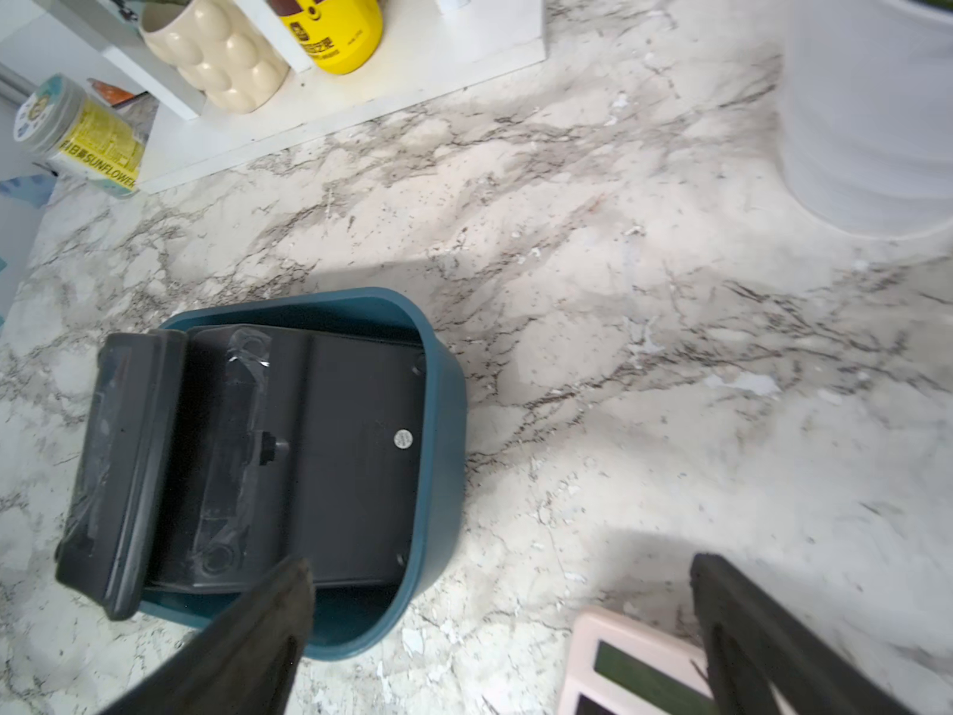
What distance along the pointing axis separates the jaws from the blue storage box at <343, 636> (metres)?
0.042

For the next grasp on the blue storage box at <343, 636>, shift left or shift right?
left

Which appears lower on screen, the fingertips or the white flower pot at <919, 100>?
the fingertips

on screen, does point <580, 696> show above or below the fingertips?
below

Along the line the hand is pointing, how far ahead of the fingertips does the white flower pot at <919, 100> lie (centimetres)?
8.0

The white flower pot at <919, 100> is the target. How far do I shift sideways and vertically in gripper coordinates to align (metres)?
0.129 right, then 0.098 up

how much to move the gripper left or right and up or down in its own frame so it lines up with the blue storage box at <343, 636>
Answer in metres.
0.066 left, then 0.093 down

